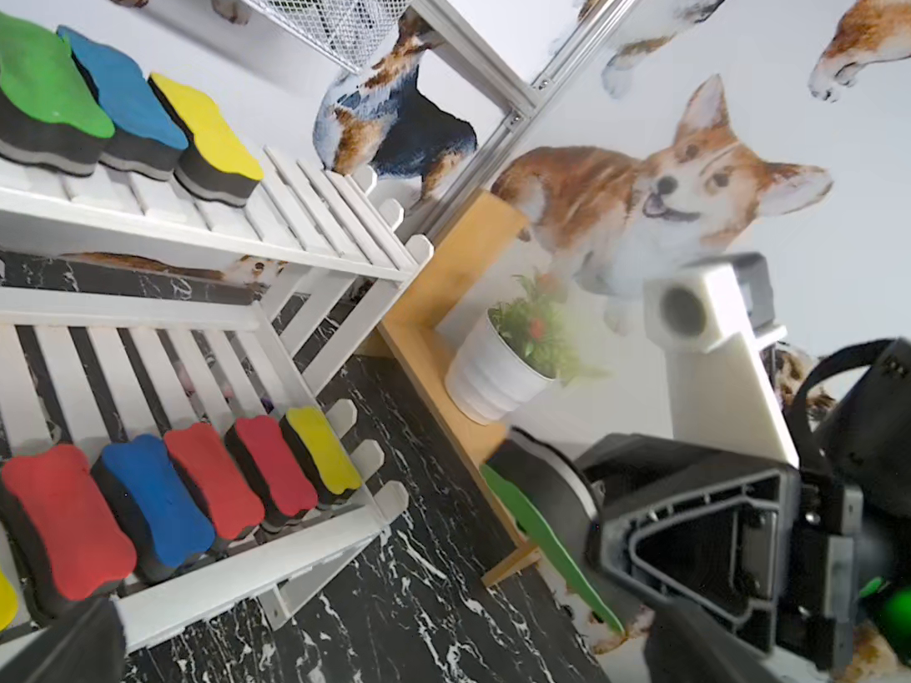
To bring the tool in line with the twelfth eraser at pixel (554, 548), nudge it right.
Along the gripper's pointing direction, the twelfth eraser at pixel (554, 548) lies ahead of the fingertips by 85 millimetres.
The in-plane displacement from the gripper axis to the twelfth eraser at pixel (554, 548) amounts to 61 millimetres right and 78 millimetres down.
